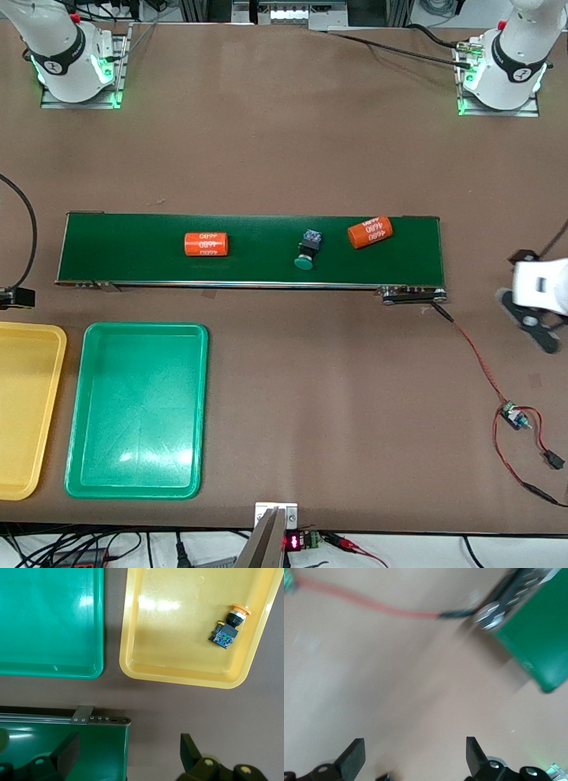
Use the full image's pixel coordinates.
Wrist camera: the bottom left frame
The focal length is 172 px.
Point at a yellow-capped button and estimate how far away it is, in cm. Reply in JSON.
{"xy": [228, 628], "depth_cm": 32.1}
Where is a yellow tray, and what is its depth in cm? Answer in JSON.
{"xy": [177, 663], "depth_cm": 36.6}
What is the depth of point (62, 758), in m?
0.12
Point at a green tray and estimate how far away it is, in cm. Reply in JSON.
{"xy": [53, 663], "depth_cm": 35.0}
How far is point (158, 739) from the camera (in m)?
0.43
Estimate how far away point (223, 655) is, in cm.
36.5
